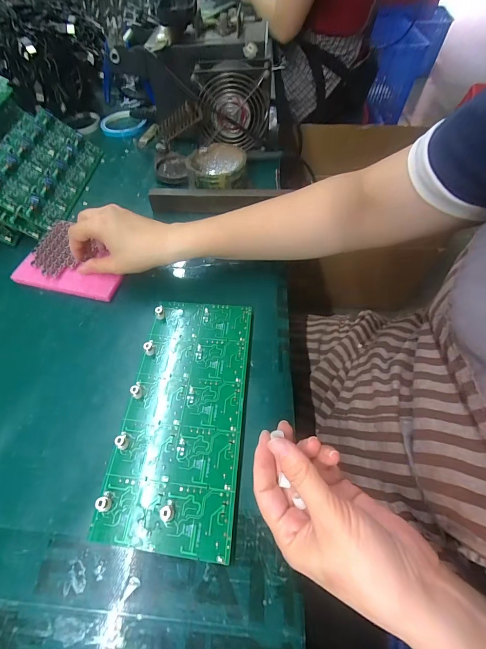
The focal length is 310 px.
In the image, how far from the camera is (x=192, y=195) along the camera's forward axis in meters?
0.43

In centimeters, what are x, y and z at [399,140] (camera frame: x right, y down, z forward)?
(48.4, -57.6, 99.8)

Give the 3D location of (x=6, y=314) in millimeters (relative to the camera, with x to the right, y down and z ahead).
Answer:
(-284, -12, 348)

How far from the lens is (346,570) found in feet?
0.59

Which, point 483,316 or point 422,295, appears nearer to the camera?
point 483,316

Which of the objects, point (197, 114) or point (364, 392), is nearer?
point (364, 392)

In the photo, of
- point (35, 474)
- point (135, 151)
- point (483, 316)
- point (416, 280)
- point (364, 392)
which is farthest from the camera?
point (416, 280)

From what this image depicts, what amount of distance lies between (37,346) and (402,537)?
1.189ft

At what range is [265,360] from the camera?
322mm

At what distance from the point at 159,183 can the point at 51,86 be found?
286 mm

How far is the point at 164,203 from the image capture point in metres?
0.43

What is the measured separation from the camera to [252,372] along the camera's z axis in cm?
31.3

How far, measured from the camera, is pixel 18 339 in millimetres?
329

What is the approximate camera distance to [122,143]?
1.820 ft

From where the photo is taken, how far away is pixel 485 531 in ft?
0.60

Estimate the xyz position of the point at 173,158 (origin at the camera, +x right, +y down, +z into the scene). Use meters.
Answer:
(-0.118, -0.276, 0.502)

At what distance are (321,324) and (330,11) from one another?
912mm

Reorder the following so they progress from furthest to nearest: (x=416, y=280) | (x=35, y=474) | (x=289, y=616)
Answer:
1. (x=416, y=280)
2. (x=35, y=474)
3. (x=289, y=616)

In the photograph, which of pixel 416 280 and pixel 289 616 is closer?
pixel 289 616

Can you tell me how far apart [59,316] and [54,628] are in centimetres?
27.5

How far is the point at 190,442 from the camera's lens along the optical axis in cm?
26.6

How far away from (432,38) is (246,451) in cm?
252.8

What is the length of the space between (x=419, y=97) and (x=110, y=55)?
2357mm
